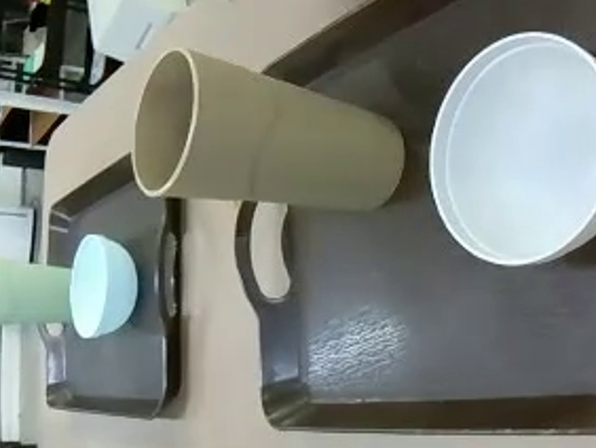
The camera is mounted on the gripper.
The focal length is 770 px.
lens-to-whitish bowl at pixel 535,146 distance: 39 centimeters
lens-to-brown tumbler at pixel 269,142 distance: 43 centimeters
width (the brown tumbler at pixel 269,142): 7 centimeters
